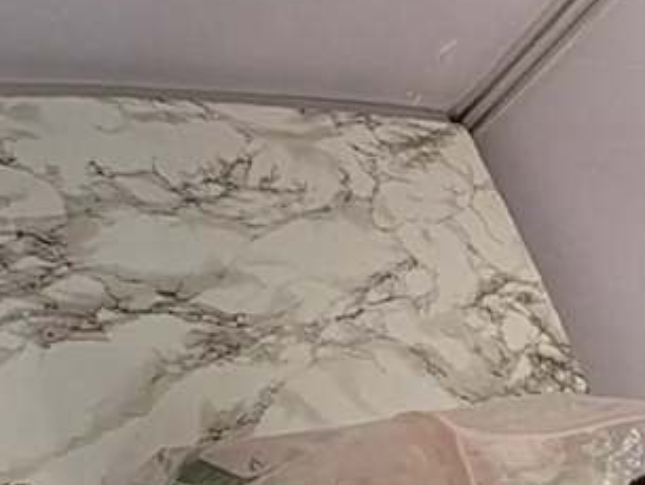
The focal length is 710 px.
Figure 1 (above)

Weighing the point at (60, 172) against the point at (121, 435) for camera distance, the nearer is the point at (121, 435).
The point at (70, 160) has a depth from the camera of 52.8cm.
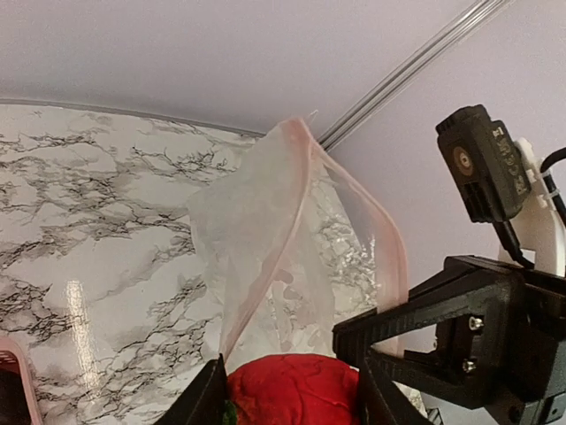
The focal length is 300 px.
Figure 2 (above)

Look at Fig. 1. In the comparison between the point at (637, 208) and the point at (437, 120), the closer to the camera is the point at (637, 208).
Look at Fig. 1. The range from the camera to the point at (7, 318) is 43.4cm.
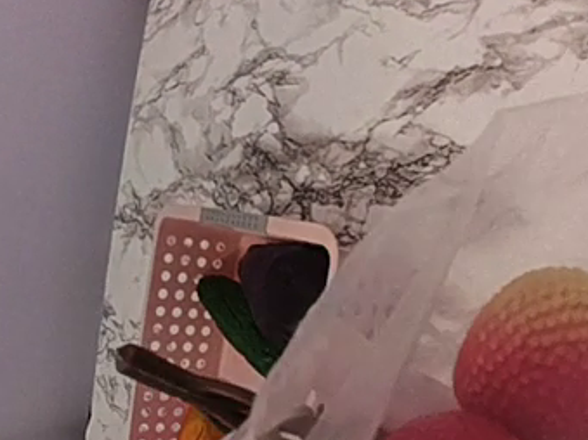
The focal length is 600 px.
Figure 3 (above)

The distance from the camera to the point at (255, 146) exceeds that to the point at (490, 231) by 19.9cm.
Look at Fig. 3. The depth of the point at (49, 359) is 75.8cm.
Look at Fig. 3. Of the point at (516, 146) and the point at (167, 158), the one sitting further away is the point at (167, 158).
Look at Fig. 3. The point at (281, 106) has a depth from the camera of 50.8cm.
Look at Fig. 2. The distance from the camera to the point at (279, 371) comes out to 8.7cm.
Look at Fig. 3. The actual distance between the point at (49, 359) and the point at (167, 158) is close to 34.2cm.
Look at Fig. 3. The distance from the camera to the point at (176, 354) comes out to 49.1cm.
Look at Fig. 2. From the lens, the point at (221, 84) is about 49.0cm away.
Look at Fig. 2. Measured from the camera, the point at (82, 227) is 30.3cm away.
